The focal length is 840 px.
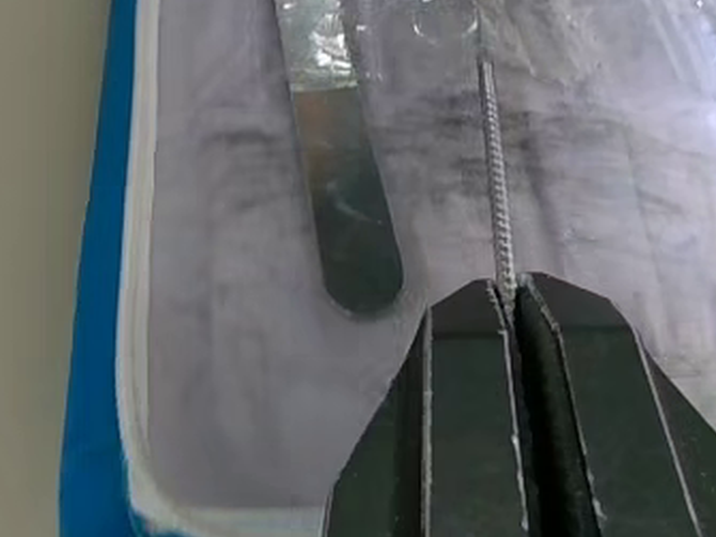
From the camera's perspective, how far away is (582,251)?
0.398ft

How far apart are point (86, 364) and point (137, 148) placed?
34mm

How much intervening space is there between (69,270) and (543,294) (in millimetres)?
65

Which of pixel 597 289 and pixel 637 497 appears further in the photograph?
pixel 597 289

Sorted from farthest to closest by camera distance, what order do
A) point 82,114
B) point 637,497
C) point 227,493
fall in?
1. point 82,114
2. point 227,493
3. point 637,497

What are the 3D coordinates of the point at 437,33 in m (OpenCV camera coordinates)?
(0.014, -0.040, 0.142)

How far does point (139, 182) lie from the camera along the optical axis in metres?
0.124

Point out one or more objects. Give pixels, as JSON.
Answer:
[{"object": "thin needle-like instrument", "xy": [496, 174]}]

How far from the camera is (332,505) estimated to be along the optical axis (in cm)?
6.5

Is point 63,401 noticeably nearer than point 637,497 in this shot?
No

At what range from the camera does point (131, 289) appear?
11.6 cm

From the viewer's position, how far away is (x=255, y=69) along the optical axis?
0.135 m

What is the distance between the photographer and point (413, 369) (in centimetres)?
7.6

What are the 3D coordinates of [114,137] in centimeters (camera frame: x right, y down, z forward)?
(-3.6, -2.0, 12.8)

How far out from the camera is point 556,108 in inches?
5.23

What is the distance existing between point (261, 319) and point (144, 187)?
2.8cm

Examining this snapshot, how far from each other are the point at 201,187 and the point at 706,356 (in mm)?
76

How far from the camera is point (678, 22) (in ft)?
0.470
